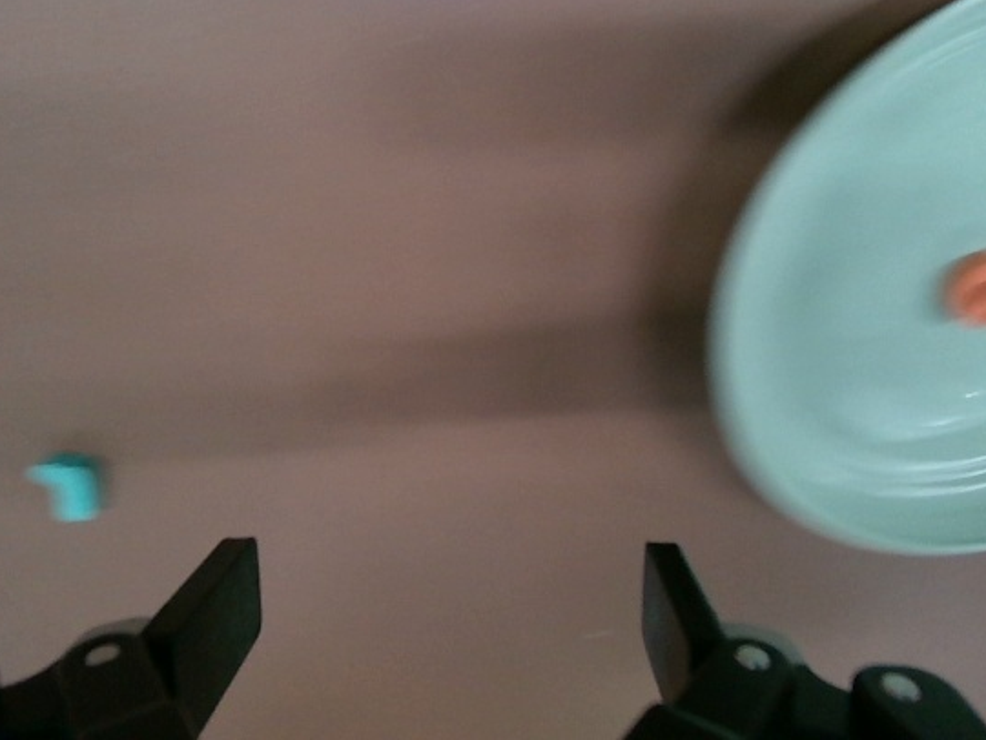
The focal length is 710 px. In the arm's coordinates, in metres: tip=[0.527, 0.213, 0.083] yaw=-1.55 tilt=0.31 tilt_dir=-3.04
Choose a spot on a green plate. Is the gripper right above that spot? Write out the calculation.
Green plate: at (828, 414)
Going straight down, the gripper lands at: (462, 373)
Error right in the picture ≈ 0.128 m
Error up in the picture ≈ -0.016 m
Picture right, in the arm's axes = (cos(yaw), sin(yaw)) = (cos(-1.55), sin(-1.55)) = (0.021, -1.000)
Picture up, in the arm's axes = (-sin(yaw), cos(yaw)) = (1.000, 0.021)
Move = error right × picture right + error up × picture up = 0.128 × (0.021, -1.000) + (-0.016) × (1.000, 0.021) = (-0.013, -0.128) m
Target = tip + move = (0.527, 0.213) + (-0.013, -0.128) = (0.514, 0.085) m
Distance to move = √((-0.013)² + (-0.128)²) = 0.129 m
Lined up (within 0.02 m)? 0.129 ≥ 0.02, so no
